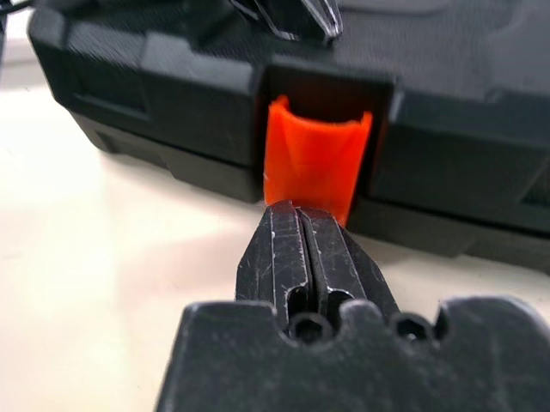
Q1. i need the depth for the spot at 64,378
A1. Roughly 103 mm from the viewpoint.

Q2. How far do you reckon the spot at 213,43 is from the spot at 436,98?
A2. Best guess: 63 mm.

Q3. How far does the camera sit from the orange latch at 314,158?
A3. Estimated at 93 mm.

Q4. What's the camera's distance to the spot at 112,31?
A4. I'd estimate 104 mm.

Q5. How far is the spot at 397,209 away from the orange latch at 314,158?
A5. My estimate is 31 mm.

Q6. Camera-to-spot at 213,43 range?
A6. Around 97 mm.

Q7. Taking 40 mm as the threshold, is the spot at 314,86 beyond it from the camera?
A7. yes

